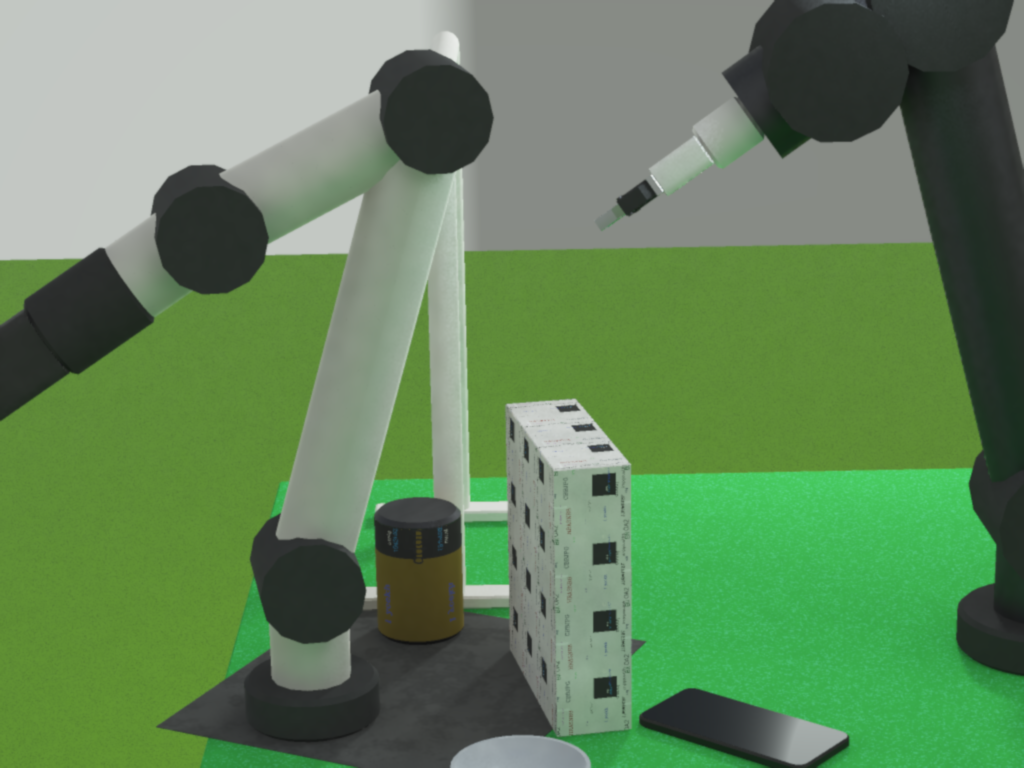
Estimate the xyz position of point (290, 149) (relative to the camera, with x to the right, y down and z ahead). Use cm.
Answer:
(-16.1, -17.0, 165.7)

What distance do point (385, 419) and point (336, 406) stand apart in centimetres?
4.1

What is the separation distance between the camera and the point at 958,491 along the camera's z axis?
2293mm

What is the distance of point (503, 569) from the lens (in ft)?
6.90

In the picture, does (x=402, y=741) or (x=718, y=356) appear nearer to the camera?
(x=402, y=741)

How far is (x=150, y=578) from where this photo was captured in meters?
3.90

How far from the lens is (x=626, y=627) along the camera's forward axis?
1735 mm

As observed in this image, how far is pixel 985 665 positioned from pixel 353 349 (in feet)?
1.95

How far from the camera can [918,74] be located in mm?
1739

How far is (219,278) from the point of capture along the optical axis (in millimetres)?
1645

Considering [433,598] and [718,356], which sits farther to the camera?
[718,356]

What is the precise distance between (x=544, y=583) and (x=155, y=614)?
208.8cm

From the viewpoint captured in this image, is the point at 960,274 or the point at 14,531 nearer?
the point at 960,274

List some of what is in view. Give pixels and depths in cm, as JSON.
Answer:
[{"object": "box", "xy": [570, 565], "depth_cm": 171.2}]

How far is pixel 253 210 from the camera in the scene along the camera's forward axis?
1636 millimetres

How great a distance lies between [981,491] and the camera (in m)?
1.88

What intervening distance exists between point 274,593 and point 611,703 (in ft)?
0.89

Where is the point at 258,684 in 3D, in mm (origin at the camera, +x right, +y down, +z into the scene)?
(-197, 233, 1769)
